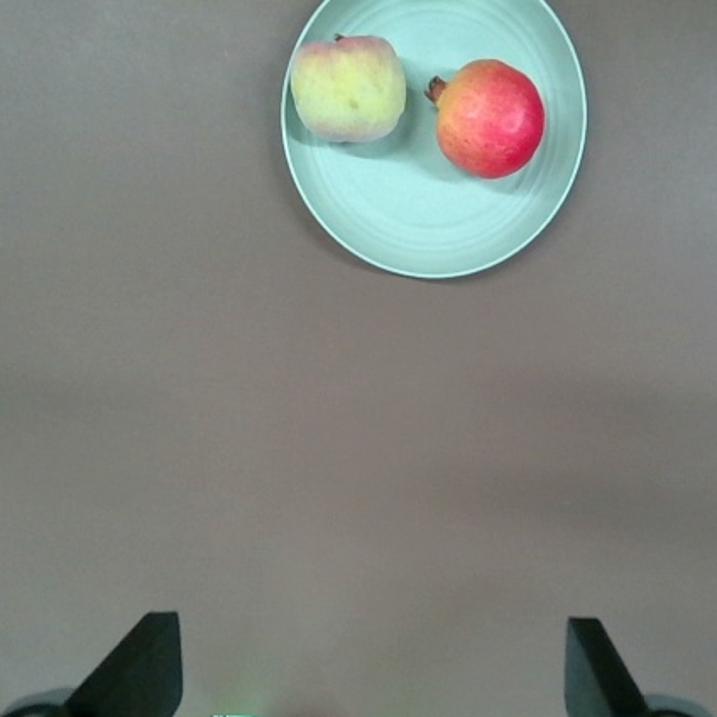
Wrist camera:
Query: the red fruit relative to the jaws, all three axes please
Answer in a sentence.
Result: I'd say 0.060 meters right, 0.209 meters up and 0.298 meters forward.
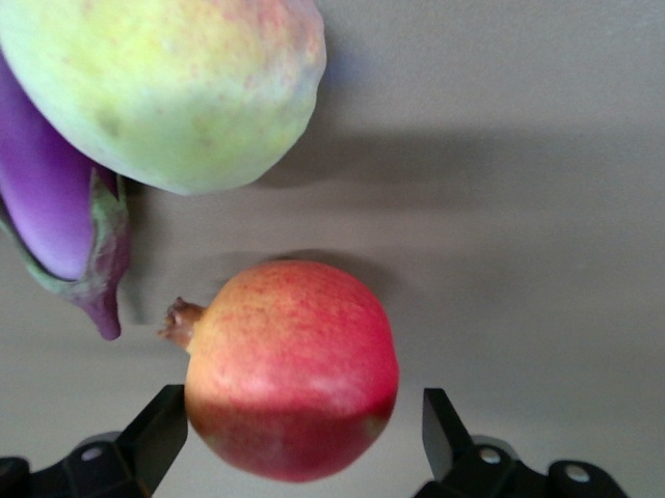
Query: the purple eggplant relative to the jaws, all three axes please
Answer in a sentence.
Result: I'd say 0.078 meters left, 0.077 meters up and 0.024 meters back.
